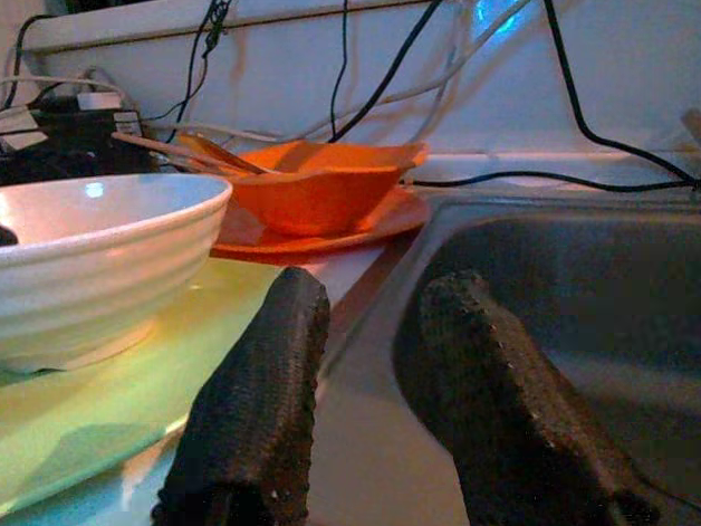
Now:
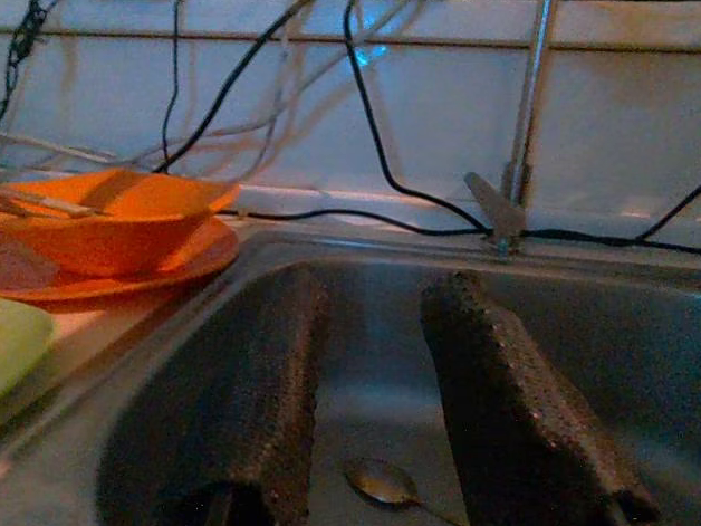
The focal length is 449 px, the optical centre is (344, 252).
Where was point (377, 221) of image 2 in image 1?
[556, 181]
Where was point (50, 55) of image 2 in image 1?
[223, 49]
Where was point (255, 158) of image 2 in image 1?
[419, 125]
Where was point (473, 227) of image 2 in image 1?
[678, 179]
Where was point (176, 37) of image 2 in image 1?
[345, 10]
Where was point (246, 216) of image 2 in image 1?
[411, 184]
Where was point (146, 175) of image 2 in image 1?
[324, 145]
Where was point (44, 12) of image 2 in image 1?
[225, 5]
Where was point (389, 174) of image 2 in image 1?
[582, 123]
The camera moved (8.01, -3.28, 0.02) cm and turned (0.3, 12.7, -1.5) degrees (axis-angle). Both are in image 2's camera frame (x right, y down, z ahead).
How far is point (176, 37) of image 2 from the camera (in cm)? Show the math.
In image 1: (345, 10)
Lens distortion: small
With the camera's turn undone = (345, 10) rotated by (-0.3, -12.7, 1.5) degrees = (251, 6)
Shift in x = 251 - 176 = 75 px
Pixels from centre = 251 - 344 = -93 px
Depth = (focal length · move right - pixels from centre · move ahead) / shift = (449 · 8.01 - (-93) · 0.02) / 75 = (3596.49 - (-1.86)) / 75 = 3598.35 / 75 = 48.0 cm
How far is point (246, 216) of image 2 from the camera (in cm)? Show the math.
In image 1: (411, 184)
Lens distortion: small
With the camera's turn undone = (411, 184) rotated by (-0.3, -12.7, 1.5) degrees = (313, 187)
Shift in x = 313 - 246 = 67 px
Pixels from centre = 313 - 344 = -31 px
Depth = (focal length · move right - pixels from centre · move ahead) / shift = (449 · 8.01 - (-31) · 0.02) / 67 = (3596.49 - (-0.62)) / 67 = 3597.11 / 67 = 53.7 cm
